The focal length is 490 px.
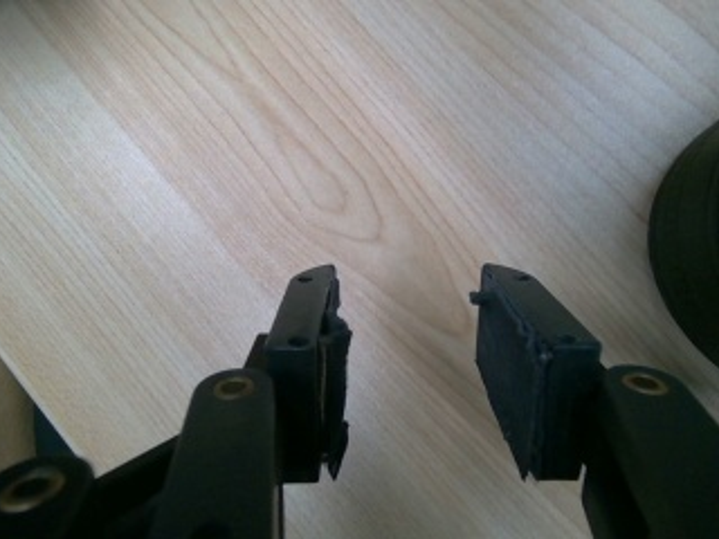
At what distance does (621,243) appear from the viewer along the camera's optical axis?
12.8cm

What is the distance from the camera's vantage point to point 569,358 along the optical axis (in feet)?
0.23

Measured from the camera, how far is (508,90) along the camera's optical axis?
0.439ft

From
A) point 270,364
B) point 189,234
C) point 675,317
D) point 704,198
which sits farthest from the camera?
point 189,234

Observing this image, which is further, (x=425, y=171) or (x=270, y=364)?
(x=425, y=171)

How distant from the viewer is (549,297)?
8.3 centimetres

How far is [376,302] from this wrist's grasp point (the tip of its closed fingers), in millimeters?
28

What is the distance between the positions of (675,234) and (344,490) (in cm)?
11.0

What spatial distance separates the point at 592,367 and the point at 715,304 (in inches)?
2.13

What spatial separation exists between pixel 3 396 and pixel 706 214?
0.914ft

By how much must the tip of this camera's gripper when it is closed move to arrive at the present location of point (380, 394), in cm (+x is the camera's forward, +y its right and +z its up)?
(2.6, -0.5, -2.9)

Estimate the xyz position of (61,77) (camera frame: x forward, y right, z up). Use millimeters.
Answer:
(159, -97, 62)

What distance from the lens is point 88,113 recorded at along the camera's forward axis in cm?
15.7

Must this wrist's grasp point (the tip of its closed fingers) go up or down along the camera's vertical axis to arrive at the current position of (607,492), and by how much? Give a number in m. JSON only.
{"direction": "down", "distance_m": 0.023}

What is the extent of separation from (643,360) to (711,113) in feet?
0.22

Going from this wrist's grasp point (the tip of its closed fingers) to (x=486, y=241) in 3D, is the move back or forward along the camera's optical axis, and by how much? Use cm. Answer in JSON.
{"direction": "forward", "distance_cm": 2.2}

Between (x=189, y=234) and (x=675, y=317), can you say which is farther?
(x=189, y=234)

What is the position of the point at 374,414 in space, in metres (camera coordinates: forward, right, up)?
(0.139, 0.004, -0.041)

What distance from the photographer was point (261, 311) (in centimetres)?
14.5

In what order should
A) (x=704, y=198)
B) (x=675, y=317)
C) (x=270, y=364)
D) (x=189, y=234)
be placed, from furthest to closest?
1. (x=189, y=234)
2. (x=675, y=317)
3. (x=704, y=198)
4. (x=270, y=364)

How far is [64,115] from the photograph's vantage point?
0.521ft

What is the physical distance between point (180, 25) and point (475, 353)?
0.13 meters

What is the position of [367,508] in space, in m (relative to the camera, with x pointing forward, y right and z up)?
(0.139, 0.002, -0.068)

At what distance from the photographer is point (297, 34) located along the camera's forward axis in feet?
0.47

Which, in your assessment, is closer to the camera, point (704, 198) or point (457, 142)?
point (704, 198)

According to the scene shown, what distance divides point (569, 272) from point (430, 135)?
0.176 feet

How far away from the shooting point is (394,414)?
13.8cm
